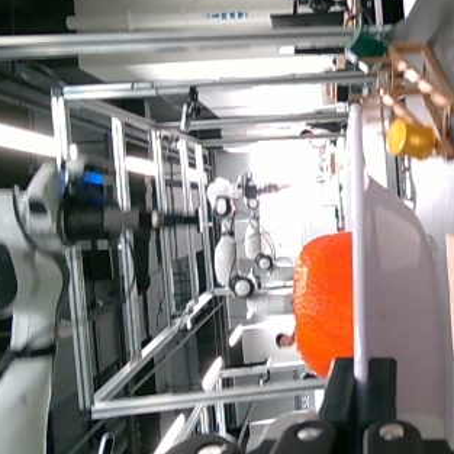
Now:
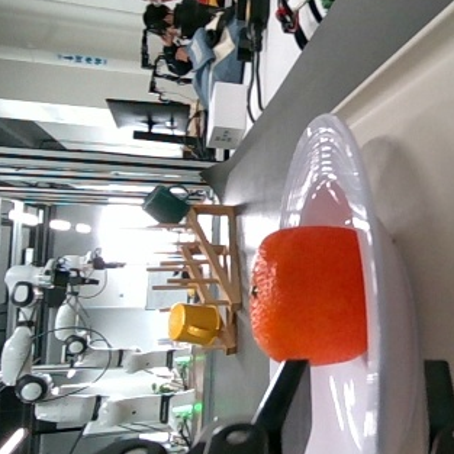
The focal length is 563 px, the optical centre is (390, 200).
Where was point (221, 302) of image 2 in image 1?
[436, 114]
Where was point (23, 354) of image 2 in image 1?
[231, 258]
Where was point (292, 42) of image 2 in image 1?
out of view
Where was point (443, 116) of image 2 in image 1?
out of view
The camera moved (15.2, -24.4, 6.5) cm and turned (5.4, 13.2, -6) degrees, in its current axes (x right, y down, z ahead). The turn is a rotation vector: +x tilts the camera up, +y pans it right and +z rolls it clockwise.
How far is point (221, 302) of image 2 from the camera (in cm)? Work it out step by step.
Match in image 1: (436, 114)
Lens distortion: small
Without the rotation = (436, 114) rotated by (-5.4, -13.2, 6) degrees = (312, 166)
Disparity in y = 166 - 302 = -136 px
Pixels from centre = 166 - 200 = -34 px
Depth = (focal length · move down - pixels from centre · move ahead) / disparity = (563 · (-24.4) - (-34) · 6.5) / (-136) = (-13737.2 - (-221)) / (-136) = -13516.2 / (-136) = 99.4 cm
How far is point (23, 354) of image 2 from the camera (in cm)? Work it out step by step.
Match in image 1: (231, 258)
Lens distortion: small
Without the rotation = (231, 258) rotated by (-5.4, -13.2, 6) degrees = (66, 295)
Disparity in y = 295 - 354 = -59 px
Pixels from centre = 295 - 200 = 95 px
Depth = (focal length · move down - pixels from centre · move ahead) / disparity = (563 · (-24.4) - 95 · 6.5) / (-59) = (-13737.2 - 617.5) / (-59) = -14354.7 / (-59) = 243.3 cm
